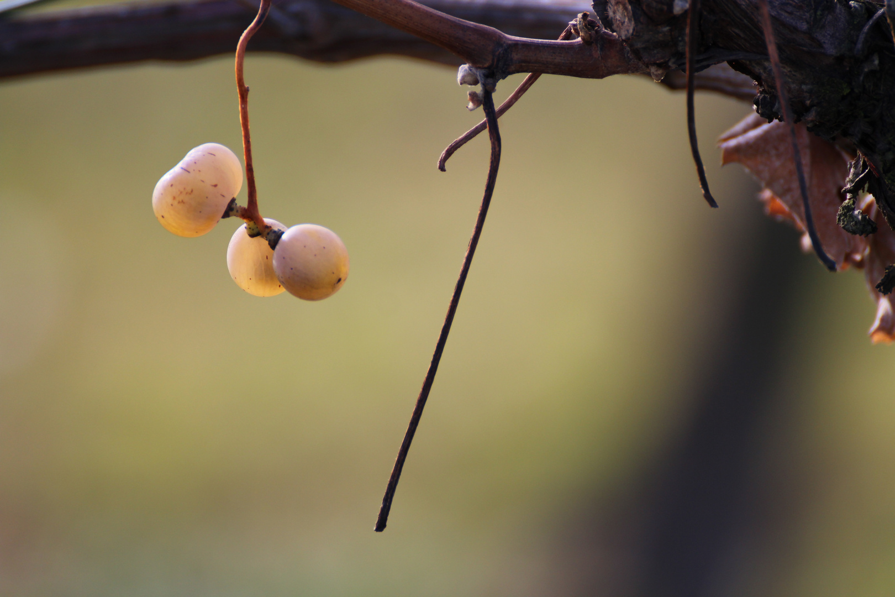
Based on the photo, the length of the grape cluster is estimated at 34 millimeters.
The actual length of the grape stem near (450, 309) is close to 72 millimeters.
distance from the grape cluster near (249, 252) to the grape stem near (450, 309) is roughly 39 millimeters
